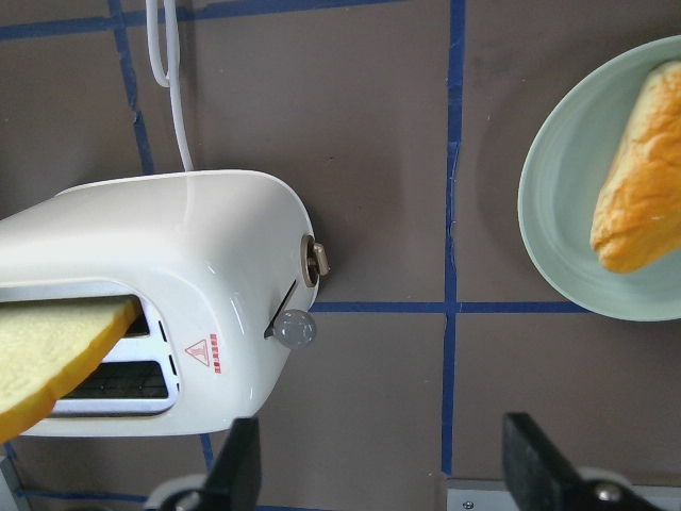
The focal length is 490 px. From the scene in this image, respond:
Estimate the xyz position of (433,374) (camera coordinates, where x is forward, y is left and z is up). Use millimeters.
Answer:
(439, -82, -104)

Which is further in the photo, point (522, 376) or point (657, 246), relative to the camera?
point (522, 376)

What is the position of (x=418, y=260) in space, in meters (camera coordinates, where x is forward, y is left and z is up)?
(0.402, -0.063, -0.002)

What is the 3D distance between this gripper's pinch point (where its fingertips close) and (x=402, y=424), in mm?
322

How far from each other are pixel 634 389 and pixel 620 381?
14mm

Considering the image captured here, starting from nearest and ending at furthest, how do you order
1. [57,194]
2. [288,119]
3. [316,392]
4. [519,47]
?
[519,47] → [288,119] → [57,194] → [316,392]

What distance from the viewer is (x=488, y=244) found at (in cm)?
39.0

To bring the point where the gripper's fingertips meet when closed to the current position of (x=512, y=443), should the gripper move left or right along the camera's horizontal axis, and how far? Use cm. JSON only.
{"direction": "right", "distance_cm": 3.6}

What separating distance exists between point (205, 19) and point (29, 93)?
16.1 cm

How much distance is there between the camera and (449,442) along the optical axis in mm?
464

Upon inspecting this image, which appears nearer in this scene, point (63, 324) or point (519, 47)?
point (63, 324)

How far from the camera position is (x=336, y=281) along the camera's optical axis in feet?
1.372

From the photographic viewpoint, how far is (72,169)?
41.1cm

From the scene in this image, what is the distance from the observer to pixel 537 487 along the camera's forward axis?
123mm

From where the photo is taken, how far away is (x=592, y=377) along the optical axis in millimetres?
420

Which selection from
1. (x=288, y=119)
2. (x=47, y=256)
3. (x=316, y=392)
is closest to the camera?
(x=47, y=256)

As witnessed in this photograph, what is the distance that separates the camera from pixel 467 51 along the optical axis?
1.120ft

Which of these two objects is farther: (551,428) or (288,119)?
(551,428)

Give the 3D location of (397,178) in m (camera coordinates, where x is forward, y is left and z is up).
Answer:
(0.380, -0.043, 0.061)

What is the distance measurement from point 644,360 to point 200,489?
1.348ft

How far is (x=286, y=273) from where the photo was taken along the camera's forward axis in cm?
32.3

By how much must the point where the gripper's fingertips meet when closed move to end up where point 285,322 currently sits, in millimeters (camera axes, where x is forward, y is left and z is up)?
(113, 43, 22)

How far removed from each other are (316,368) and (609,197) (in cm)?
27.6

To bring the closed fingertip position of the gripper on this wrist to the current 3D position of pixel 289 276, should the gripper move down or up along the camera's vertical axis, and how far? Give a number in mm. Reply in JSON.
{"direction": "up", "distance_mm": 45}

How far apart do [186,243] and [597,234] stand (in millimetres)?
277

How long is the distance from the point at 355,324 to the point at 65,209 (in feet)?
0.787

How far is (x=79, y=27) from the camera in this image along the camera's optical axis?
36.9 centimetres
